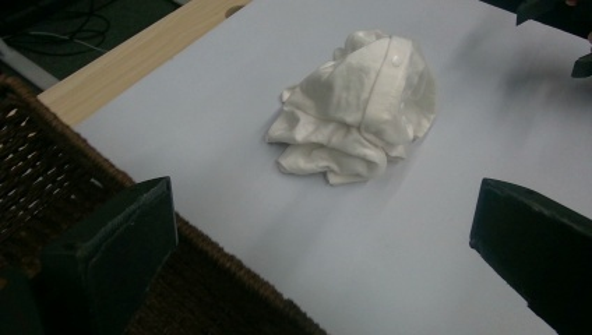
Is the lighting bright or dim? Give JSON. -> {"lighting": "dim"}
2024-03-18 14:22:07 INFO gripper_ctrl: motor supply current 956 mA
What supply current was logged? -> 956 mA
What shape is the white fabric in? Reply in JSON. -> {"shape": "crumpled heap"}
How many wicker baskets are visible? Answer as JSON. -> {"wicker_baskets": 1}
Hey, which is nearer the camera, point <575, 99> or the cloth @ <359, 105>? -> The cloth @ <359, 105>.
